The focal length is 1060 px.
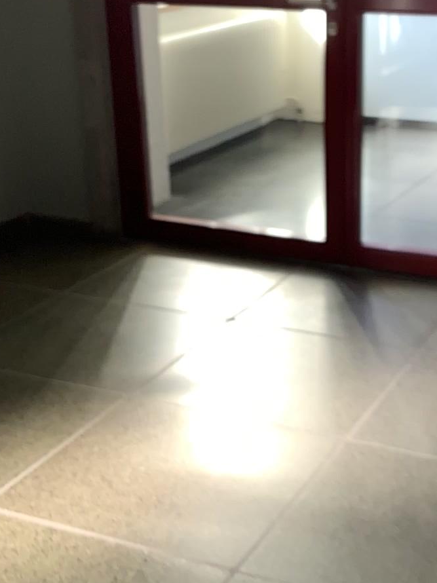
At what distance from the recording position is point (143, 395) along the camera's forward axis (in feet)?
10.7

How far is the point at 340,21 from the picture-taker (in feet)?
13.2

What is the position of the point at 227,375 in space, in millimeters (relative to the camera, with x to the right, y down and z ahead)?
(28, 268, 3370)

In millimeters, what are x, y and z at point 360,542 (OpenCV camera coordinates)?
(336, 599, 2491)

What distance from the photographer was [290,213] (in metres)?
4.74

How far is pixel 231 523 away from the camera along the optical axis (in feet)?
8.51

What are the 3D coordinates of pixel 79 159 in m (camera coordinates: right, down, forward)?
(-0.61, -0.59, 4.81)

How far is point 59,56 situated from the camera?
466 centimetres

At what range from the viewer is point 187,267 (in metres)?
4.39

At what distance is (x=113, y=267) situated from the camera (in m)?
4.43

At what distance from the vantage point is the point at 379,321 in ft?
12.3

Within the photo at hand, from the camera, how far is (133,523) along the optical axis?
2618 mm
